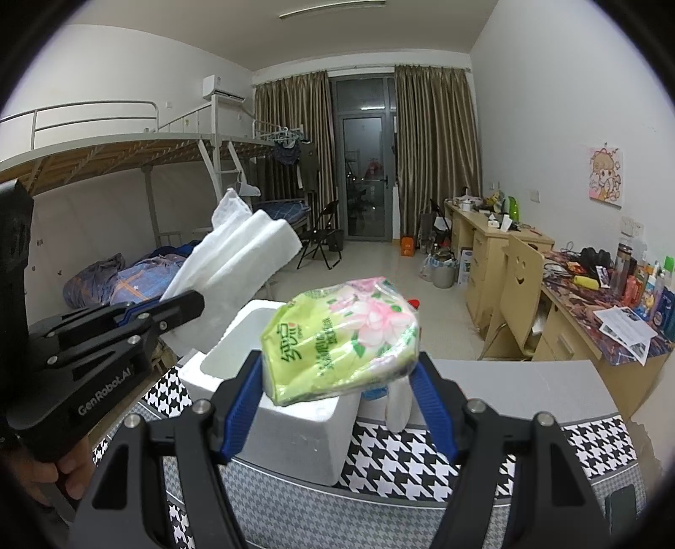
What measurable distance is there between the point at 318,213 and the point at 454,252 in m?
2.087

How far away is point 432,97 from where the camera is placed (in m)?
2.689

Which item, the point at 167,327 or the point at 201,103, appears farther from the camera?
the point at 201,103

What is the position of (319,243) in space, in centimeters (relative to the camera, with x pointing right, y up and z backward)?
(-22.5, 53.9, -313.5)

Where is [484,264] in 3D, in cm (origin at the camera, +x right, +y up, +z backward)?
(100.1, 16.0, -156.3)

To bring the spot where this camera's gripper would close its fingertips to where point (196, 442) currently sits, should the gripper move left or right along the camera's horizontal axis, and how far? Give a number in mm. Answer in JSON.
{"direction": "left", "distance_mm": 42}

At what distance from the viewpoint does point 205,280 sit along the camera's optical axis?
0.159m

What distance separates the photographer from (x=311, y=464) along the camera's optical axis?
0.226 metres

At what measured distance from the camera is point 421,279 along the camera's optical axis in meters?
2.606

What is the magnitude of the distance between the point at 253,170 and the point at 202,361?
403.3cm

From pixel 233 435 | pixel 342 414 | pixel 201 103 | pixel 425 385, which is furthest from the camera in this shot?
pixel 201 103

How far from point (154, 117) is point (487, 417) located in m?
1.836

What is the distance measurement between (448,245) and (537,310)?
6.760 ft

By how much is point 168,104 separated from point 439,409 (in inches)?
129.23

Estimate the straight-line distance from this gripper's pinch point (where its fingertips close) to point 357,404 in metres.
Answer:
0.247

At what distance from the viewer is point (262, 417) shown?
0.203 m

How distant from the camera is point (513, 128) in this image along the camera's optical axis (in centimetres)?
171.7

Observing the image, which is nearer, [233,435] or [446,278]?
[233,435]

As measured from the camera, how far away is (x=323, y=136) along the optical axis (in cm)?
327.5

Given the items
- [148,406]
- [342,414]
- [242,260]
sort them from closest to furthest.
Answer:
[242,260] → [342,414] → [148,406]

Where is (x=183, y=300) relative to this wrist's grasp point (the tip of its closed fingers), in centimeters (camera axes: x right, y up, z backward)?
(-9.9, 2.8, -1.4)

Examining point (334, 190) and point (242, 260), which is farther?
point (334, 190)

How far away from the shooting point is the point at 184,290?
0.490 feet

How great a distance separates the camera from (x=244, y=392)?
8.4cm

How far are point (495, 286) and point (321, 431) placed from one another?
1.765 metres

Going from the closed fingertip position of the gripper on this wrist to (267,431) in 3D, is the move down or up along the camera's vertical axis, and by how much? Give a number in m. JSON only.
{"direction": "down", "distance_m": 0.101}

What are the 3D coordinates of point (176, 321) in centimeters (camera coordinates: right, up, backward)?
(-9.9, -2.1, -13.5)
